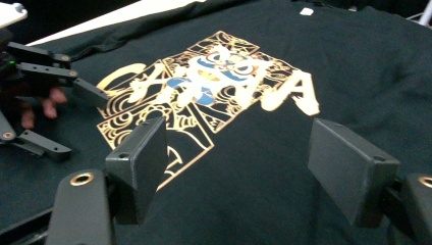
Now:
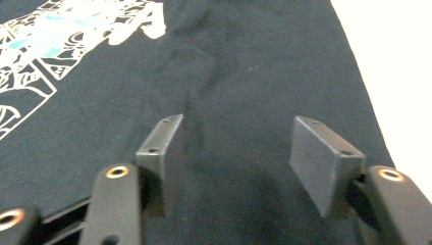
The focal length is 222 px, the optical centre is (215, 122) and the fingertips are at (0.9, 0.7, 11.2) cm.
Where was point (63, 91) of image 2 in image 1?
[220, 148]
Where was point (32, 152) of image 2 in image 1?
[196, 208]
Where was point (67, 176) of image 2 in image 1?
out of view
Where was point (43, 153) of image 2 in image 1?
[207, 214]
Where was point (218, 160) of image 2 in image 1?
out of view
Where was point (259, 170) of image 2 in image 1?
out of view
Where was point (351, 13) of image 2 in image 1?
out of view
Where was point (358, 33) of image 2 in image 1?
out of view
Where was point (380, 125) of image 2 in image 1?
out of view
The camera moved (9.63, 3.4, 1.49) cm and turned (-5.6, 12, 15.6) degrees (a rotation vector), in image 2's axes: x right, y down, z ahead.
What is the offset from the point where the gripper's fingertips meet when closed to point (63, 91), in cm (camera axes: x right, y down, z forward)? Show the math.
Match in image 1: (220, 148)
Lens distortion: small
Without the rotation = (220, 148) rotated by (5.6, -12, -15.6) degrees = (178, 131)
Parallax in x = 178 - 63 = 115 px
Pixels from centre = 178 - 215 = -37 px
Depth = (focal length * move right - pixels from centre * move ahead) / parallax = (222 * 9.63 - (-37) * 1.49) / 115 = (2137.86 - (-55.13)) / 115 = 2192.99 / 115 = 19.1 cm
Right of the camera = (x - centre x) * depth / focal length = (63 - 215) * 19.1 / 222 = -13.1 cm
Down from the camera = (y - centre y) * depth / focal length = (91 - 122) * 19.1 / 222 = -2.7 cm
Offset = (right, down, depth) - fingertips = (-13.1, -2.7, 19.1) - (0.9, 0.7, 11.2) = (-14.0, -3.4, 7.9) cm
Is that point where the fingertips would close? no
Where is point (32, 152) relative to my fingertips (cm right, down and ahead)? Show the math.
Match in image 1: (196, 208)
Lens distortion: small
Without the rotation = (196, 208) rotated by (5.6, -12, -15.6) degrees = (171, 194)
Parallax in x = 171 - 32 = 139 px
Pixels from centre = 171 - 215 = -44 px
Depth = (focal length * move right - pixels from centre * move ahead) / parallax = (222 * 9.63 - (-44) * 1.49) / 139 = (2137.86 - (-65.56)) / 139 = 2203.42 / 139 = 15.9 cm
Right of the camera: about -13.3 cm
Down from the camera: about 2.2 cm
Offset = (right, down, depth) - fingertips = (-13.3, 2.2, 15.9) - (0.9, 0.7, 11.2) = (-14.2, 1.5, 4.7) cm
Is that point where the fingertips would close? no
